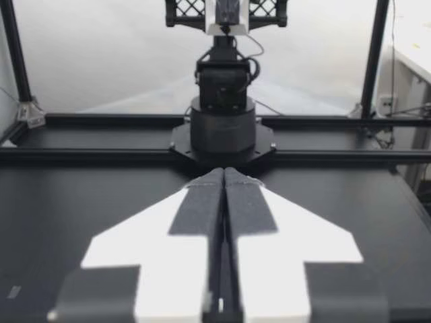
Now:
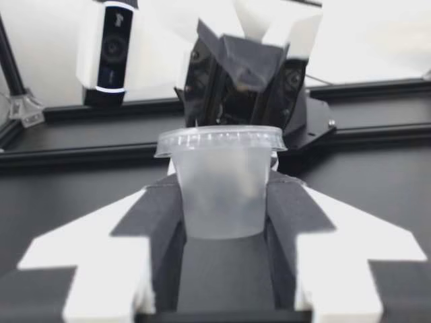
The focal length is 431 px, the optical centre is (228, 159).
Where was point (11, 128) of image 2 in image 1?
[19, 128]
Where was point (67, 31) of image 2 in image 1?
[69, 52]
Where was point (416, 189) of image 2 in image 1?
[324, 196]
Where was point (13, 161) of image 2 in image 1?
[24, 155]
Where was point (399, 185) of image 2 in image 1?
[314, 193]
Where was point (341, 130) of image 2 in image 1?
[279, 151]
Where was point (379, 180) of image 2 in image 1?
[301, 188]
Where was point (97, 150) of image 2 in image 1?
[93, 151]
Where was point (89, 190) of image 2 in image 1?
[88, 182]
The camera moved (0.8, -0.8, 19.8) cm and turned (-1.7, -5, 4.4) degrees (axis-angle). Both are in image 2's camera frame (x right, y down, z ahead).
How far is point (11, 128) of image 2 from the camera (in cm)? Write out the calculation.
In image 1: (19, 128)
Lens distortion: small
With the camera's turn undone = (19, 128) rotated by (1.7, 5, -4.4) degrees = (61, 131)
Parallax in x = 61 - 11 = 50 px
Pixels from centre = 61 - 228 = -167 px
Depth = (focal length * move right - pixels from centre * move ahead) / parallax = (431 * 0.8 - (-167) * 19.8) / 50 = (344.8 - (-3306.6)) / 50 = 3651.4 / 50 = 73.0 cm
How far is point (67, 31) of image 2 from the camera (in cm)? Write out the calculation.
In image 1: (69, 52)
Lens distortion: small
With the camera's turn undone = (69, 52) rotated by (1.7, 5, -4.4) degrees = (102, 52)
Parallax in x = 102 - 67 = 35 px
Pixels from centre = 102 - 228 = -126 px
Depth = (focal length * move right - pixels from centre * move ahead) / parallax = (431 * 0.8 - (-126) * 19.8) / 35 = (344.8 - (-2494.8)) / 35 = 2839.6 / 35 = 81.1 cm
